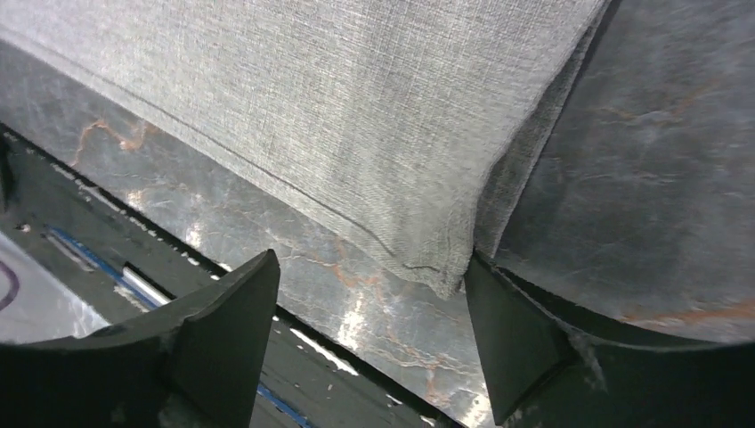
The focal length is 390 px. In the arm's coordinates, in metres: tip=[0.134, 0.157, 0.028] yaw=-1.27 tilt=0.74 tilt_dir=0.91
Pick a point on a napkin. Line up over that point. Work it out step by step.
Napkin: pixel (392, 134)
Spot straight below the gripper: (396, 240)
Gap right in the image ≈ -0.003 m
Gap up in the image ≈ 0.046 m
Image right, in the arm's axes = (cos(yaw), sin(yaw)) = (cos(-1.27), sin(-1.27)) = (0.296, -0.955)
Image up, in the arm's axes = (-sin(yaw), cos(yaw)) = (0.955, 0.296)
Move = gap right * image right + gap up * image up = -0.003 * (0.296, -0.955) + 0.046 * (0.955, 0.296) = (0.043, 0.016) m
Target = tip + move = (0.134, 0.157) + (0.043, 0.016) = (0.177, 0.173) m
Length of the move = sqrt(0.043^2 + 0.016^2) = 0.046 m
Already lined up (within 0.02 m)? 0.046 >= 0.02, so no
